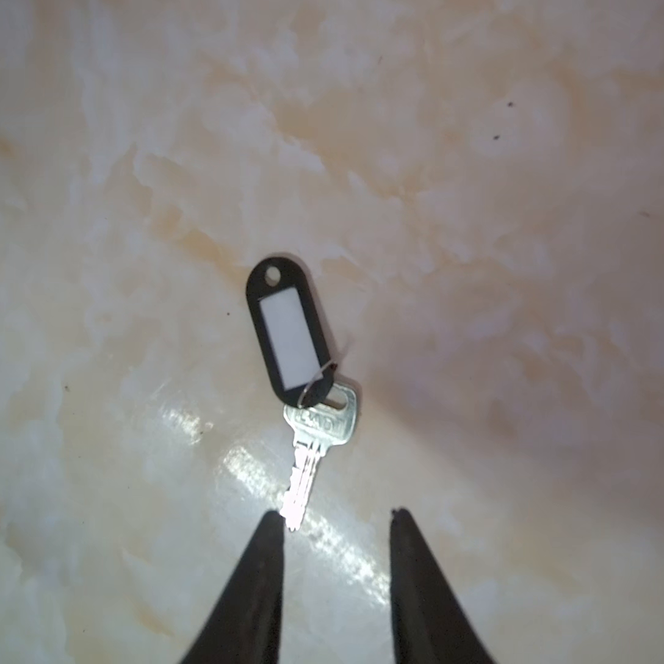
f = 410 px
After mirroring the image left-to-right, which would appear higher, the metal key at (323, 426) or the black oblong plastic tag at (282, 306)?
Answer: The black oblong plastic tag
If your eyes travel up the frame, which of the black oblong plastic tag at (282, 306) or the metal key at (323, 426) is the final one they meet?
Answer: The black oblong plastic tag
